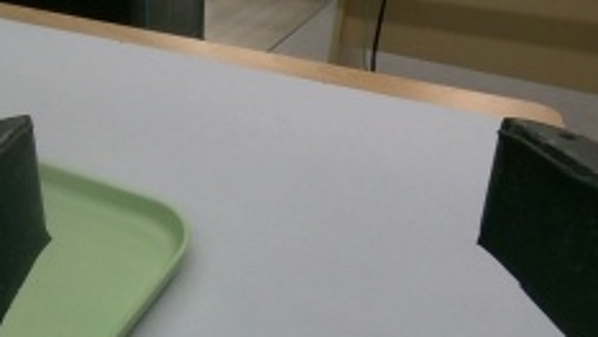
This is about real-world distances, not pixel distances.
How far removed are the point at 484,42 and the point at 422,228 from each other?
1.228m

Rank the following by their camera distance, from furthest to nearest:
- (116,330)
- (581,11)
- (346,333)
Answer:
(581,11), (346,333), (116,330)

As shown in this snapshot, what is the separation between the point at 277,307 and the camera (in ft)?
0.821

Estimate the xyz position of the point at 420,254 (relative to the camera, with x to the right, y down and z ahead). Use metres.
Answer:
(0.061, 0.044, 0.295)

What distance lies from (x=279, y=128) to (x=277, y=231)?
0.119 meters

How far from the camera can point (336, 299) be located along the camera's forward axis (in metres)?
0.259

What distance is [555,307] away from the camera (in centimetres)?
9.2

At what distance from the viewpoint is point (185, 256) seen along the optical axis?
0.893 ft

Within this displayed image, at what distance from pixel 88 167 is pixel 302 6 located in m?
2.762

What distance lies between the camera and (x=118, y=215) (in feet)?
0.937

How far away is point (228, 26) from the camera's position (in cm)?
258.6

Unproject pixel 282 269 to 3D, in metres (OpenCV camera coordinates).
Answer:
(-0.009, 0.049, 0.273)

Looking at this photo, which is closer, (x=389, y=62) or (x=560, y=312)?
(x=560, y=312)

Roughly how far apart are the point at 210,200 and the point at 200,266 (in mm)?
57

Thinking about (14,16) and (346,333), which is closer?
(346,333)

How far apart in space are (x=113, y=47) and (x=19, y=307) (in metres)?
0.338

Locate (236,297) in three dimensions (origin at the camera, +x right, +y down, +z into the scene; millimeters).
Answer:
(-29, 59, 253)

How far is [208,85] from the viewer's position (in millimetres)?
454

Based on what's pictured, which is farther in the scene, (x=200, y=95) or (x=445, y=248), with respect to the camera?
(x=200, y=95)

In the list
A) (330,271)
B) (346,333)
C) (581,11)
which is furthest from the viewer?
(581,11)

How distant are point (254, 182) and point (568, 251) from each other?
0.846ft

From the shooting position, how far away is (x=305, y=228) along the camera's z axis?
0.303 metres

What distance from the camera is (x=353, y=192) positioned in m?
0.337
